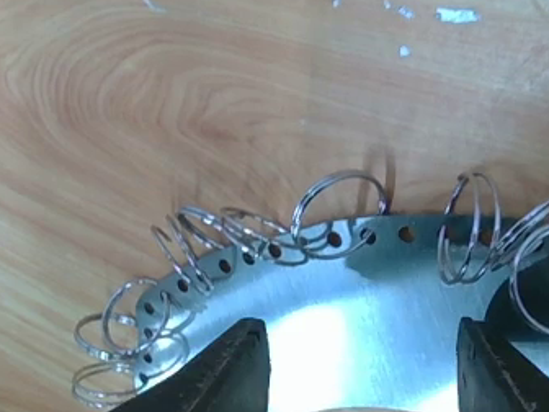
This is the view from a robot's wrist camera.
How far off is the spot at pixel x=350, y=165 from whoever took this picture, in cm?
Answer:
15.8 cm
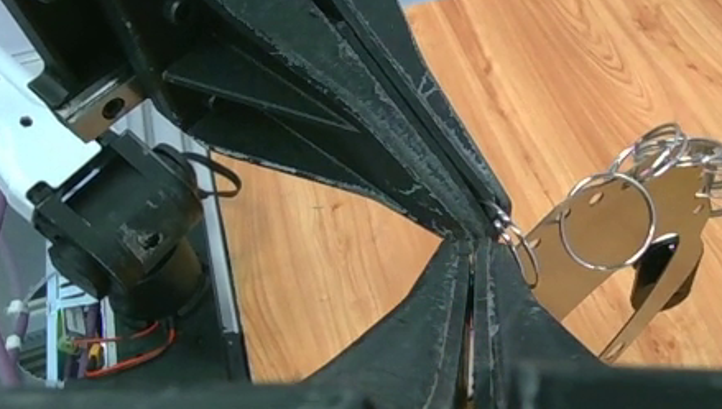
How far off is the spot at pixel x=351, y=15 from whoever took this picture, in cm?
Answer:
13.6 cm
